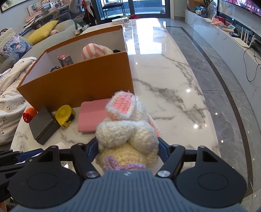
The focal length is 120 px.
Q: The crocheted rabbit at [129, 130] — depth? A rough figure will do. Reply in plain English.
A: The camera is 98 millimetres from the crocheted rabbit at [129, 130].
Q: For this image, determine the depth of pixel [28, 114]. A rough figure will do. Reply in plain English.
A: I'd say 249 millimetres.
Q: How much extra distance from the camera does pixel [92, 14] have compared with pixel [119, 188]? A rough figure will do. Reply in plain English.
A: by 1454 millimetres
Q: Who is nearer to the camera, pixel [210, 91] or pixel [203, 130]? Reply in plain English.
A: Pixel [203, 130] is in front.
